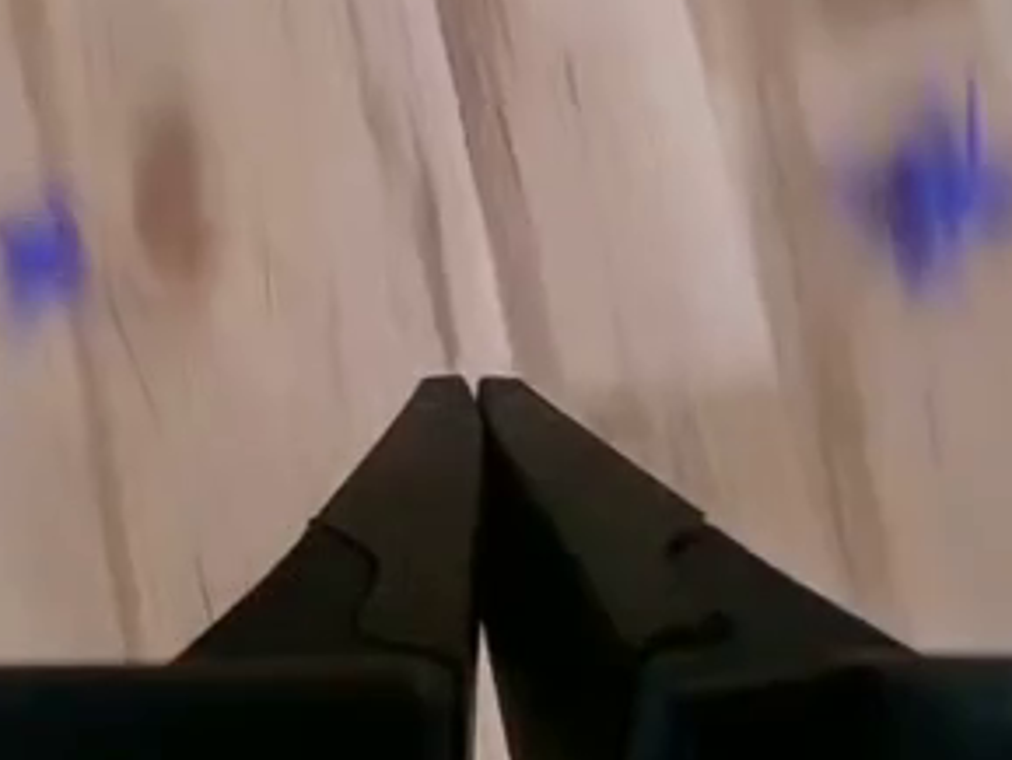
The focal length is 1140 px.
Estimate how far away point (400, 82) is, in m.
0.214
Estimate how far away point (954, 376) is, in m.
0.172
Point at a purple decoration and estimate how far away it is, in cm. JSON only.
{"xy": [943, 194], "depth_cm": 17.5}
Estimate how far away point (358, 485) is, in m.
0.079
